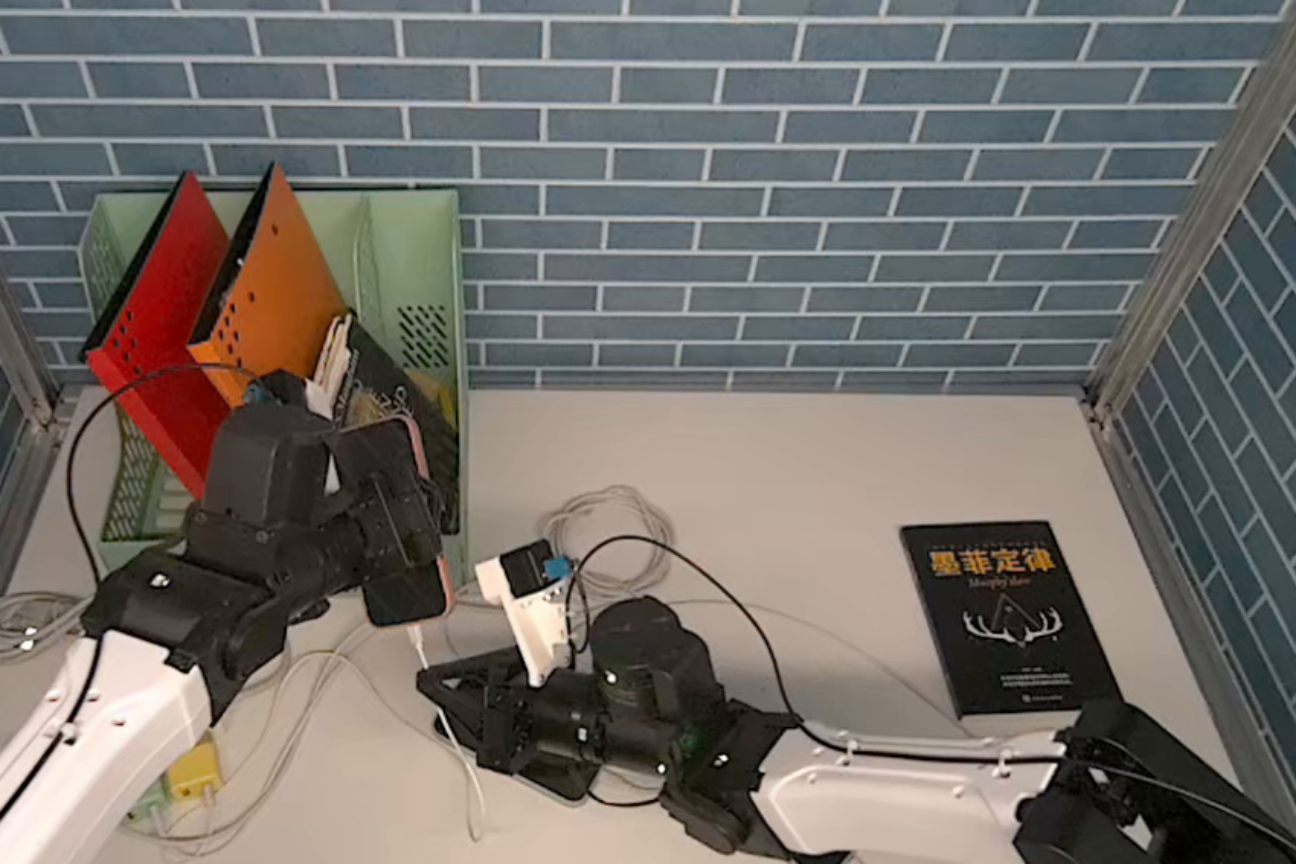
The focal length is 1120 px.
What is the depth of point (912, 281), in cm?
115.7
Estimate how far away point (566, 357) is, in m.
1.240
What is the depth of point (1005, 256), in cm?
113.5
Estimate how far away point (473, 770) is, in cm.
95.0
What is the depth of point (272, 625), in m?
0.583
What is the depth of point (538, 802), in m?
0.935
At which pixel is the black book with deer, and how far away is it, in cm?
(1014, 578), 106.2 cm
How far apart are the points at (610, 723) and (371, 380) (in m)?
0.410
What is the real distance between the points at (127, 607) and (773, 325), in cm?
83.0
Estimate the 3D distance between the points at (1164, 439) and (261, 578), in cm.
101.6
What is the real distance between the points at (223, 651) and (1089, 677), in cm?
79.8
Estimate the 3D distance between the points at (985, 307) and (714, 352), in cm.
28.6
